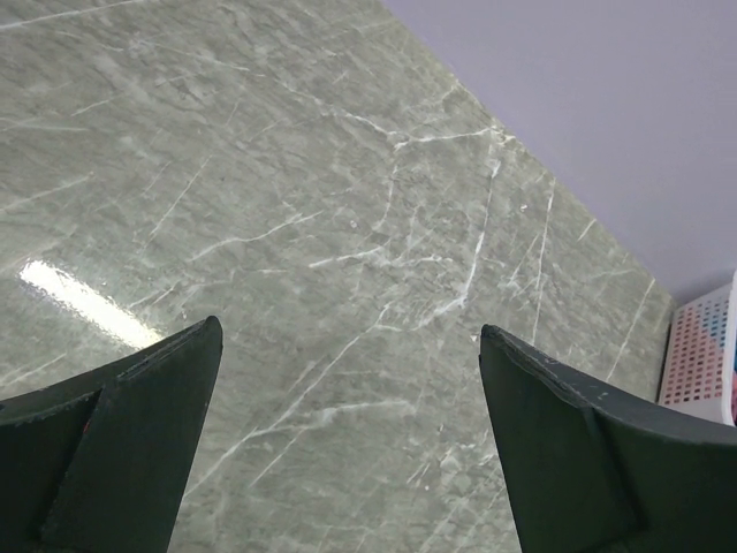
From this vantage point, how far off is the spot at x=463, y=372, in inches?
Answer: About 18.3 in.
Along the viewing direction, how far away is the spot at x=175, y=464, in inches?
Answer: That's 4.6 in.
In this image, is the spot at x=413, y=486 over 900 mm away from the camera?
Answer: no
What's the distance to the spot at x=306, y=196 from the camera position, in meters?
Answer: Depth: 0.422 m.
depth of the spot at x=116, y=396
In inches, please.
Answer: I'd estimate 3.5 in.
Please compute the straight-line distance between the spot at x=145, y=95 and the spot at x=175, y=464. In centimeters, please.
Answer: Close to 34.9 cm.
